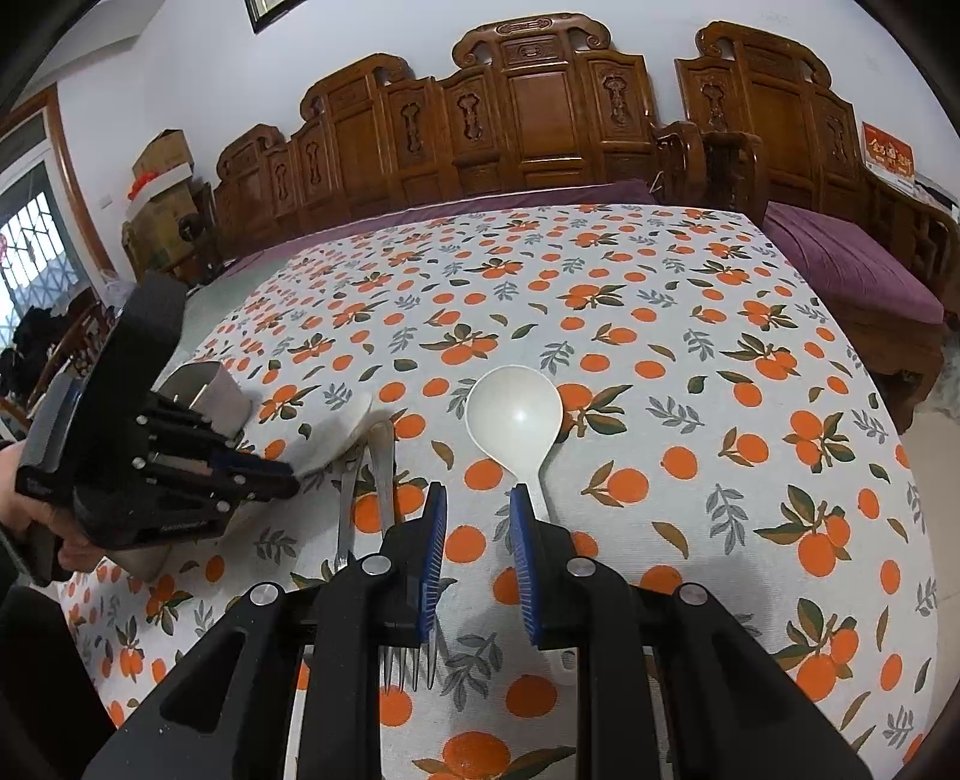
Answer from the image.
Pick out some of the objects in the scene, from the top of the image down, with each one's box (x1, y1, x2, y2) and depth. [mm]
carved wooden sofa: [215, 13, 766, 256], 858 mm
purple seat cushion: [223, 179, 656, 276], 846 mm
white plastic spoon: [465, 365, 577, 685], 211 mm
white plastic spoon: [283, 392, 373, 478], 246 mm
metal fork: [368, 420, 437, 692], 242 mm

